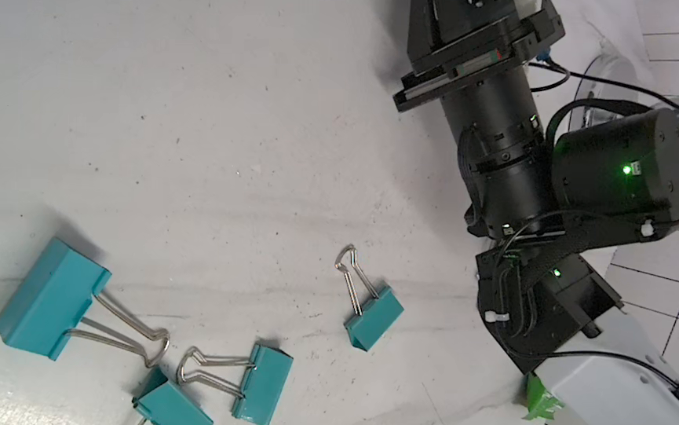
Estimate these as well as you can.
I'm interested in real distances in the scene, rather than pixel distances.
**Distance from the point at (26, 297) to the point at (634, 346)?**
34.6 centimetres.

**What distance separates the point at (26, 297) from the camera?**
24.5 centimetres.

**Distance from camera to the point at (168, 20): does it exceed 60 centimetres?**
Nope.

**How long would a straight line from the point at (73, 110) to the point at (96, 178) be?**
3.5 centimetres.

